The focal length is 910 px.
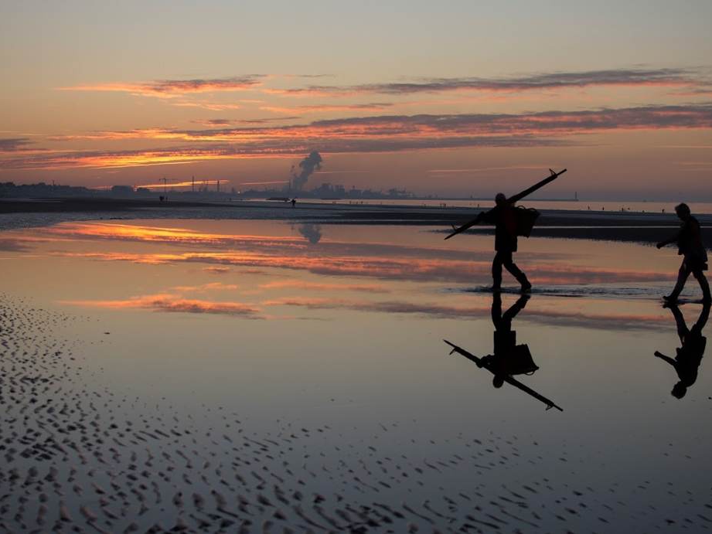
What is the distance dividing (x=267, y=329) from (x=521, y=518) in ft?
30.7

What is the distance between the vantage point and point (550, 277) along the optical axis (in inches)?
1036

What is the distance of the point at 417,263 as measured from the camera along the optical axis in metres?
30.2

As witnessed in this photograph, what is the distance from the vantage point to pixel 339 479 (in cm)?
741

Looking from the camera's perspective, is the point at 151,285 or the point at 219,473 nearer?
the point at 219,473

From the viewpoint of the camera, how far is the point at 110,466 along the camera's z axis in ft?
25.1

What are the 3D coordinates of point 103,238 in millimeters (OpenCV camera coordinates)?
(-12021, -1360, 43100)

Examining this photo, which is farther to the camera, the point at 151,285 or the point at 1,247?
the point at 1,247

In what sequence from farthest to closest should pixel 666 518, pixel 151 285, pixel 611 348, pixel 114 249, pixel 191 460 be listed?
1. pixel 114 249
2. pixel 151 285
3. pixel 611 348
4. pixel 191 460
5. pixel 666 518

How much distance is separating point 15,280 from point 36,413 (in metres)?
14.1

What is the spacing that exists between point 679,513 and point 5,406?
22.5ft

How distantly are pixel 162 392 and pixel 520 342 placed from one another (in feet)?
20.4

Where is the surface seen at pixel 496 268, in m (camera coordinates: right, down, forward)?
(3.37, 0.04, 21.77)

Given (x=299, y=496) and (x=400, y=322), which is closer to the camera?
(x=299, y=496)

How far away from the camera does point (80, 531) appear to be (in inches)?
242

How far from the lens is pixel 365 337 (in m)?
14.8

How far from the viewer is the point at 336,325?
15999 mm

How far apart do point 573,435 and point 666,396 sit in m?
2.41

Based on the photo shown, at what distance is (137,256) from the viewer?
103 ft

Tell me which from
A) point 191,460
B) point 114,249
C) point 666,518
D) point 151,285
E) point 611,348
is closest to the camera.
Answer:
point 666,518

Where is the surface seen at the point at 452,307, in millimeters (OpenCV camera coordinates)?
(1999, 848, 18791)

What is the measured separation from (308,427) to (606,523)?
11.3 ft

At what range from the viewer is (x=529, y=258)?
34.3 meters
